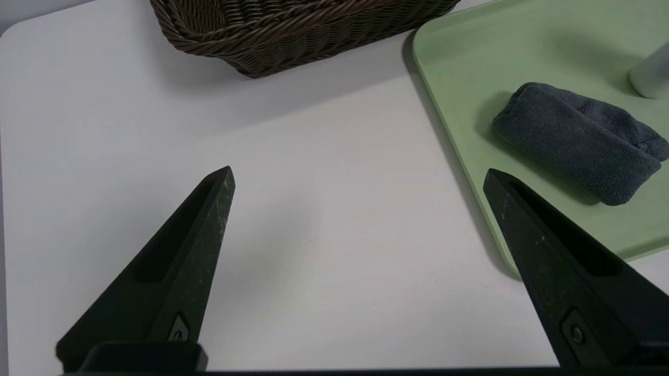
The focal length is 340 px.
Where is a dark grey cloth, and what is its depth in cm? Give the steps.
Position in the image: (581, 136)
Edge pixels: (559, 174), (603, 102)
Size in the image = √((603 - 559)² + (174 - 102)²) = 84 px
True size ≈ 6.4 cm
Distance = focal length · true size / size in the image = 340 · 6.4 / 84 = 25.9 cm
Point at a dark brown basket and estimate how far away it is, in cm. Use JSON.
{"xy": [268, 35], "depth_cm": 24.1}
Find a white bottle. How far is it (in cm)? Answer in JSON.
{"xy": [649, 74], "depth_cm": 29.5}
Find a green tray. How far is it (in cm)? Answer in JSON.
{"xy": [567, 43], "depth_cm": 33.5}
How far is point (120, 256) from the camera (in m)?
0.31
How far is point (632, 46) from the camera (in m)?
0.33
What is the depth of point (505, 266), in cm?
28.3
